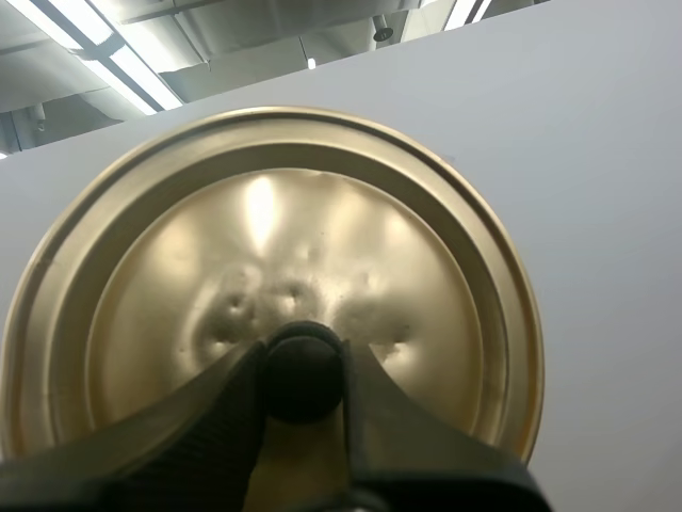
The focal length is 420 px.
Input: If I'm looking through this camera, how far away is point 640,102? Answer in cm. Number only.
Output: 40.6
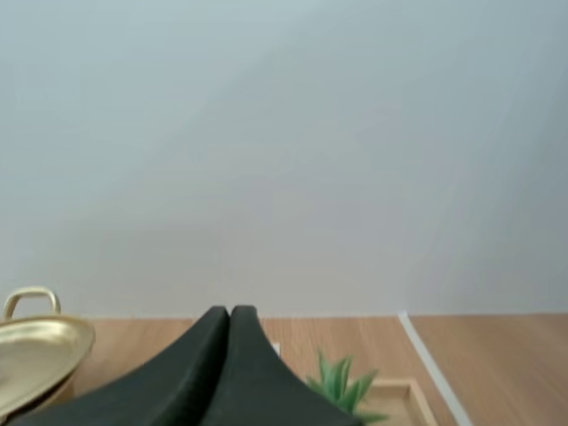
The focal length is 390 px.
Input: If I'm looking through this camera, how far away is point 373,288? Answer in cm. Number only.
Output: 49.1
